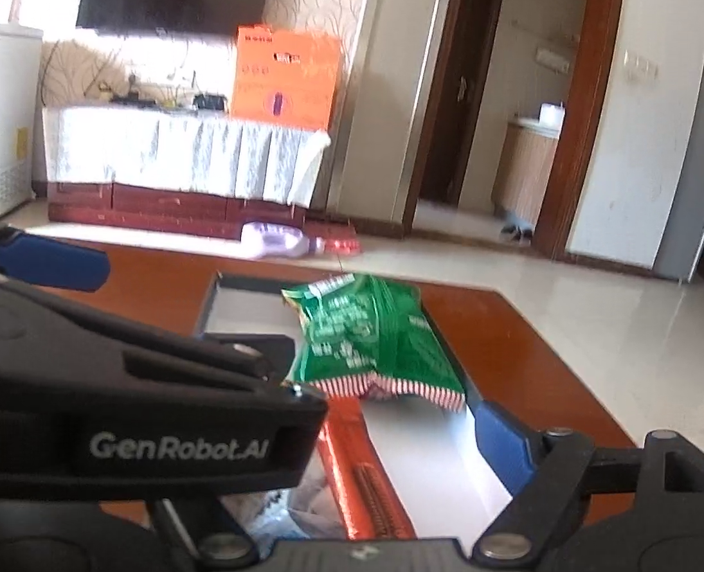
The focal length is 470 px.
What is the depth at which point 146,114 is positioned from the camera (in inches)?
67.04

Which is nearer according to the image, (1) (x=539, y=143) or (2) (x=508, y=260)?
(2) (x=508, y=260)

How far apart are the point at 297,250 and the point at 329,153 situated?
64.2 centimetres

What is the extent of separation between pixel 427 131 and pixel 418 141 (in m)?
0.069

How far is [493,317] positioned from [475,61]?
3.498 metres

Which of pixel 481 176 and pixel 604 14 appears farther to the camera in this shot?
pixel 481 176

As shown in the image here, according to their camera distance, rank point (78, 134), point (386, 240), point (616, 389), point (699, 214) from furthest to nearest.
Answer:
point (699, 214), point (386, 240), point (78, 134), point (616, 389)

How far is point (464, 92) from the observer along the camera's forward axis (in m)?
3.508

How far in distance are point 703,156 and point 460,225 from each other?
6.346 ft

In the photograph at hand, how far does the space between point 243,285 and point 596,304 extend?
2193 mm

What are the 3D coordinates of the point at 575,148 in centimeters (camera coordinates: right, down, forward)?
(132.7, -82.8, 254.4)

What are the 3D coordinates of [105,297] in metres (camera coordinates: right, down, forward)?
(-0.227, 0.010, 0.398)

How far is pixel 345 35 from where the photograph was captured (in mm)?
2088

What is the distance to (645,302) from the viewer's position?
2371 millimetres

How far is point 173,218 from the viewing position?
192.1 cm

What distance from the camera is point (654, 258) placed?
290.0cm

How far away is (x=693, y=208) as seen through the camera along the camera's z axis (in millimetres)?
2813

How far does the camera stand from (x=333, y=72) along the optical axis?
67.79 inches

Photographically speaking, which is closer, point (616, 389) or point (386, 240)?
point (616, 389)

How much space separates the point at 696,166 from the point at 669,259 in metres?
0.731

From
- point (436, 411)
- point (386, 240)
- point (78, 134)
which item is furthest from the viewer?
point (386, 240)

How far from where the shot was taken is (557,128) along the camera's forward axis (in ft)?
9.748

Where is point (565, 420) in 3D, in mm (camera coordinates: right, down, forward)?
(174, 110, 352)
